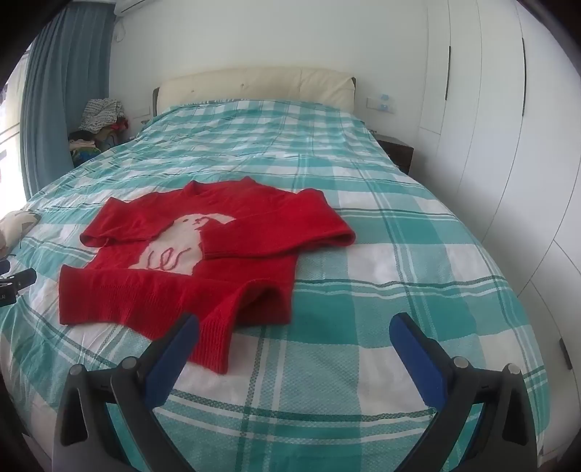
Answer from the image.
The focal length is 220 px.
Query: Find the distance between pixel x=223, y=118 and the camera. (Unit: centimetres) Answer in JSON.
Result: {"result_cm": 123.6}
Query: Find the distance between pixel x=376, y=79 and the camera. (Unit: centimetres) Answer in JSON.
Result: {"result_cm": 133.2}
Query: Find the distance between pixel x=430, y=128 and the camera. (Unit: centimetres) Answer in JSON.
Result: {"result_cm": 135.2}
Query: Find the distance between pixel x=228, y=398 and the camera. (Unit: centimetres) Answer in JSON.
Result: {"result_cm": 15.3}
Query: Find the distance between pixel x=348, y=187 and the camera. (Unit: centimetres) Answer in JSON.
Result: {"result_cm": 47.5}
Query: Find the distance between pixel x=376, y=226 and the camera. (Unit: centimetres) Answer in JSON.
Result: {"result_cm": 35.9}
